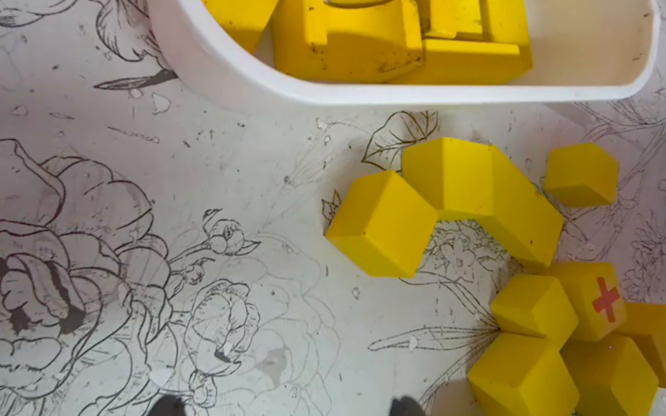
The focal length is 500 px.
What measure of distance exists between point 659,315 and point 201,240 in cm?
24.7

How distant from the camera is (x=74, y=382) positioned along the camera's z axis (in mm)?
165

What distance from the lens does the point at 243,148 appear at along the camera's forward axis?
20.2 cm

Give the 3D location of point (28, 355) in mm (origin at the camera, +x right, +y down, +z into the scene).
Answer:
(-98, 44, 159)

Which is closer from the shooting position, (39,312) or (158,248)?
(39,312)

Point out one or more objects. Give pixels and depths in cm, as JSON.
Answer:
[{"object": "red cross", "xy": [600, 303], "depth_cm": 26.4}]

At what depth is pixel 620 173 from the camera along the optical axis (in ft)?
1.098

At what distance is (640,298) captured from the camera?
1.086 feet

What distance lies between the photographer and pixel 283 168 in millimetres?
210

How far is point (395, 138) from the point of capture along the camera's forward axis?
24.3 cm

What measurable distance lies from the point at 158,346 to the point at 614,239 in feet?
0.900

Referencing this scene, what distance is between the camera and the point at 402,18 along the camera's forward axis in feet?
0.690

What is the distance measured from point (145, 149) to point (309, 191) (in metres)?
0.071

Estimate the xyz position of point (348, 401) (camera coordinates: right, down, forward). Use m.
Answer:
(0.005, 0.073, 0.219)

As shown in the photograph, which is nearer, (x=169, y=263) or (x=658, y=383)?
(x=169, y=263)

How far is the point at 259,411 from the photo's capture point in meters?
0.198

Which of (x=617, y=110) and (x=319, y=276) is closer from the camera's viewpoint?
(x=319, y=276)

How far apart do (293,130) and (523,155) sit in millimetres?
144
